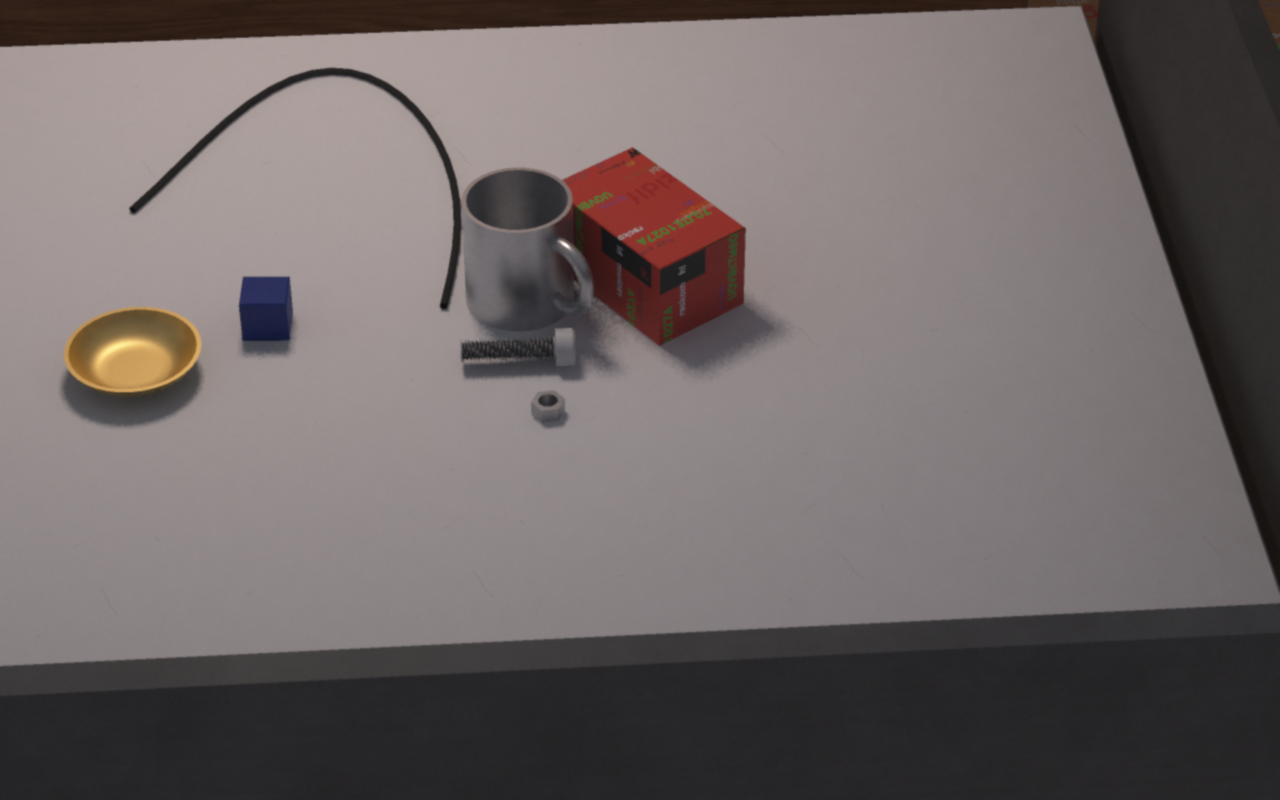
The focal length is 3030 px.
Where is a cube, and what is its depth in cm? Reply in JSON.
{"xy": [266, 308], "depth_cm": 200.7}
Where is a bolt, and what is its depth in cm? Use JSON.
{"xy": [525, 348], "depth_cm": 199.4}
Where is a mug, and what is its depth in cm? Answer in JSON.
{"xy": [522, 251], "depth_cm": 199.1}
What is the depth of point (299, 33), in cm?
259.0
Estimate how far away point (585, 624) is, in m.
1.816
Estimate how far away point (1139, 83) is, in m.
2.231
